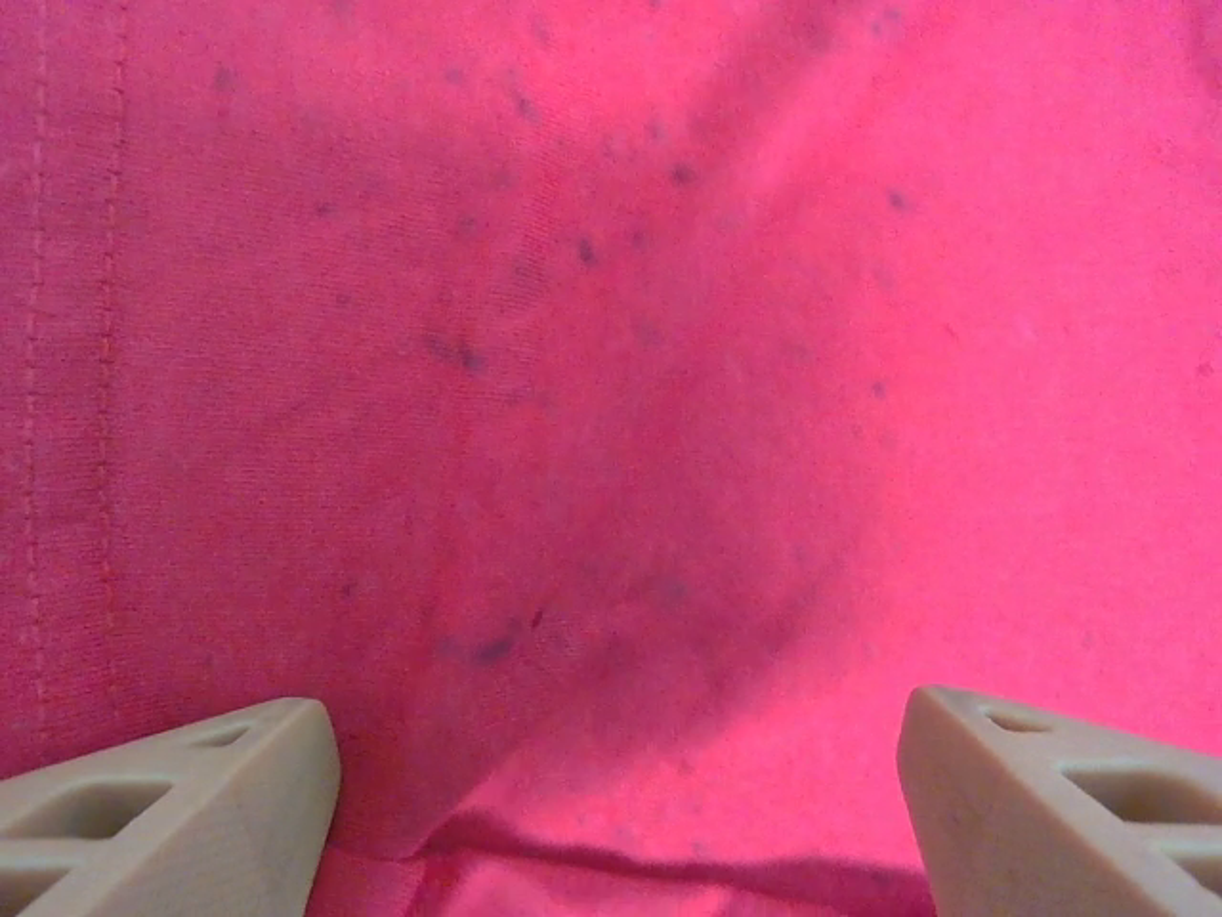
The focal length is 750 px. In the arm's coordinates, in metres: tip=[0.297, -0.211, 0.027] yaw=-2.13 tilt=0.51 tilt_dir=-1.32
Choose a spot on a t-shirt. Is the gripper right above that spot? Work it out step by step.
T-shirt: pixel (631, 383)
Where the gripper would land: (580, 691)
Offset right in the image ≈ 0.008 m
Offset up in the image ≈ 0.043 m
Image right, in the arm's axes = (cos(yaw), sin(yaw)) = (cos(-2.13), sin(-2.13)) = (-0.531, -0.848)
Image up, in the arm's axes = (-sin(yaw), cos(yaw)) = (0.848, -0.531)
Move = offset right × image right + offset up × image up = 0.008 × (-0.531, -0.848) + 0.043 × (0.848, -0.531) = (0.032, -0.030) m
Target = tip + move = (0.297, -0.211) + (0.032, -0.030) = (0.329, -0.241) m
Distance to move = √(0.032² + (-0.030)²) = 0.044 m
Lined up (within 0.02 m)? 0.044 ≥ 0.02, so no
